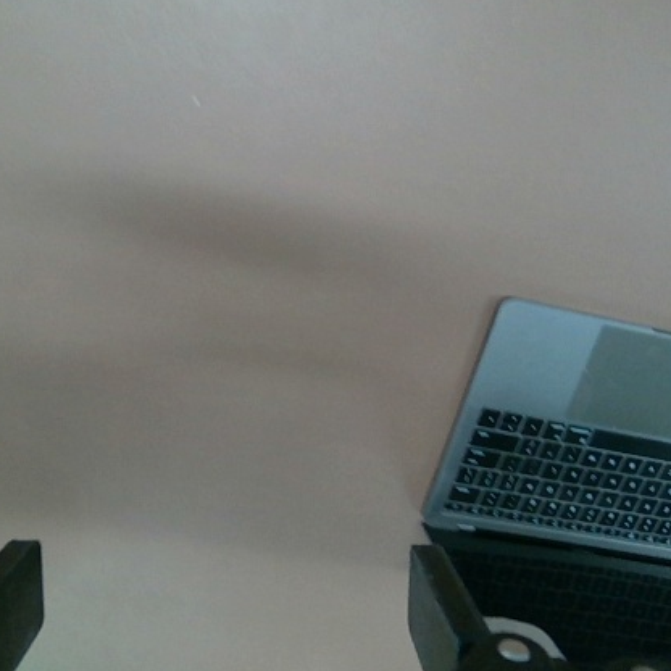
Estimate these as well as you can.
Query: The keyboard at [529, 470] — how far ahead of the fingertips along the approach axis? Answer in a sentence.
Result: To be level with the keyboard at [529, 470], the gripper must still advance 35.2 cm.
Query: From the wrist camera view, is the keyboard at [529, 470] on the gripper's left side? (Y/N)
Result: N
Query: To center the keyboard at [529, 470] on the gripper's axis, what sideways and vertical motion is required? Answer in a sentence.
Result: The sideways and vertical offset from the gripper's axis to the keyboard at [529, 470] is 23.0 cm right and 9.5 cm down.
